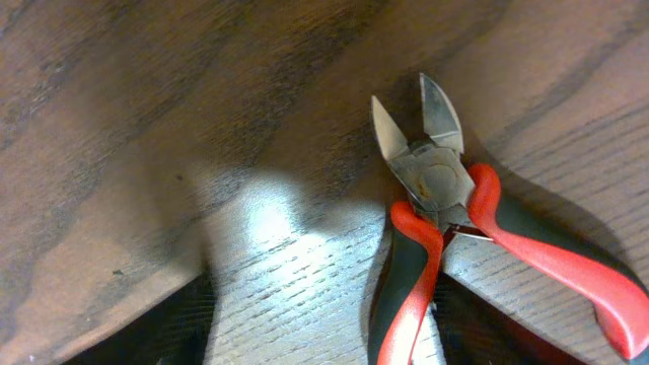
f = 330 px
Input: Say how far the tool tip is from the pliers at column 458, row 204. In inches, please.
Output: 1.9 in
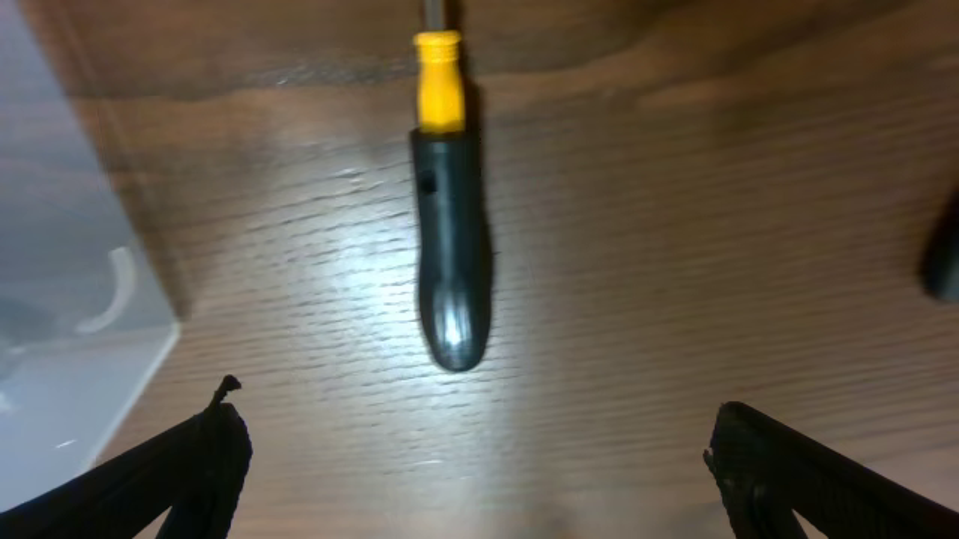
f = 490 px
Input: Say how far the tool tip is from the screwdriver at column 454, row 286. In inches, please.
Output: 2.1 in
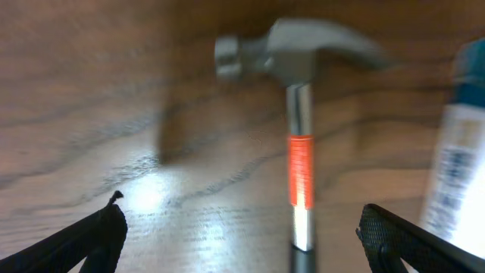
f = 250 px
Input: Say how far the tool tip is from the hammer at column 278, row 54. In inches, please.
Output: 2.6 in
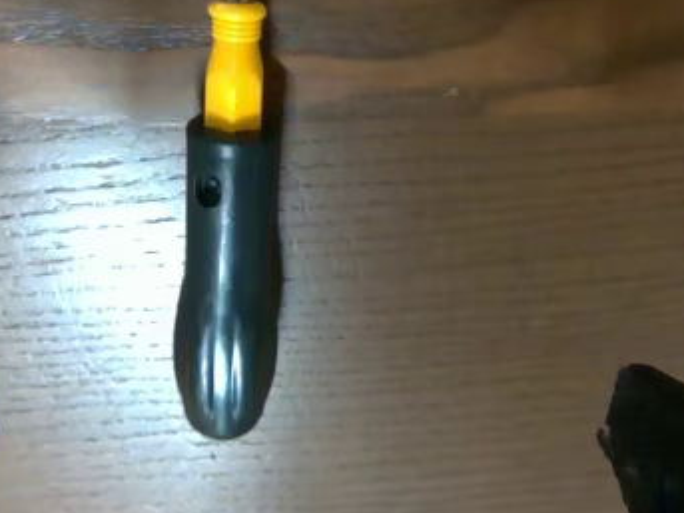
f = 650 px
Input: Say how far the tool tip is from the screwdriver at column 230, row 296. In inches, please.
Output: 1.6 in
